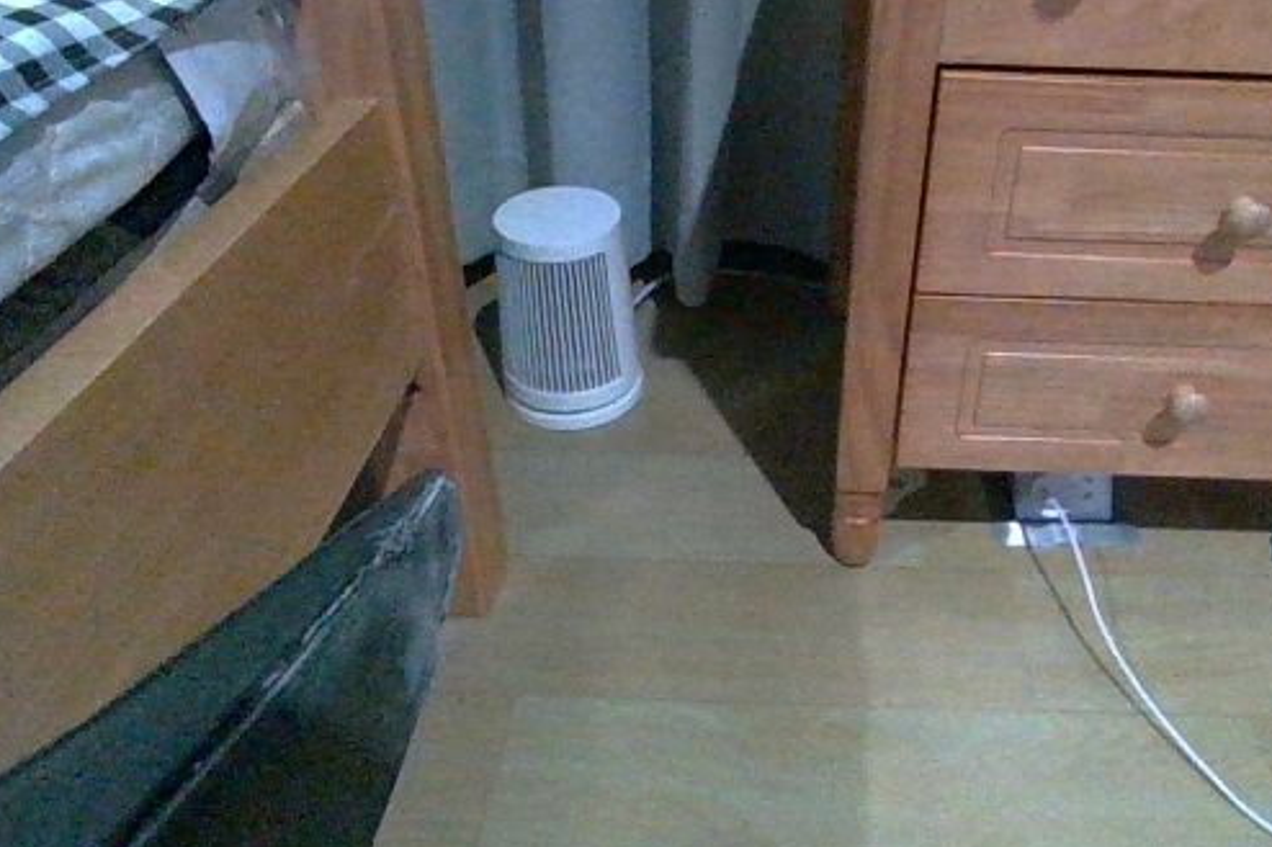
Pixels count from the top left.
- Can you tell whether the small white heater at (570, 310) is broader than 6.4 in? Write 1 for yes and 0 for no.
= 0
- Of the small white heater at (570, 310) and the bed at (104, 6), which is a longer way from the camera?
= small white heater
